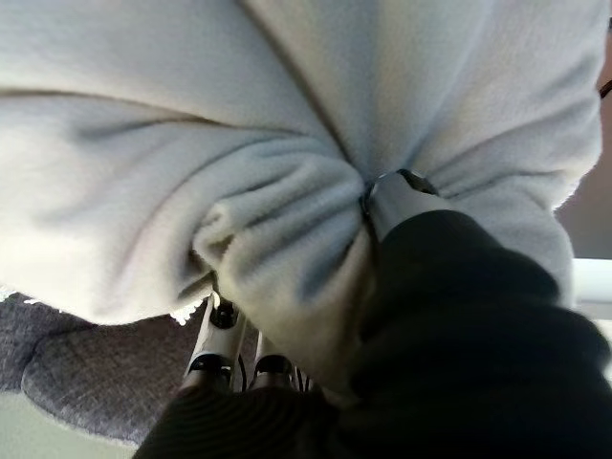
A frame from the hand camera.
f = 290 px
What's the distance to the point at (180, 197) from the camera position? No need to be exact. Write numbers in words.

seven centimetres

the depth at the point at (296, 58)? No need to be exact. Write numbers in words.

seven centimetres

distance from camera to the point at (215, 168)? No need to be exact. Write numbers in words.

seven centimetres

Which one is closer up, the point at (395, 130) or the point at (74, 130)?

the point at (74, 130)

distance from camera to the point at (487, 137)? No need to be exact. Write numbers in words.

nine centimetres

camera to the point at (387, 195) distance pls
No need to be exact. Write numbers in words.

eight centimetres

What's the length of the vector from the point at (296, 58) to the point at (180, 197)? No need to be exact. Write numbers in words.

four centimetres

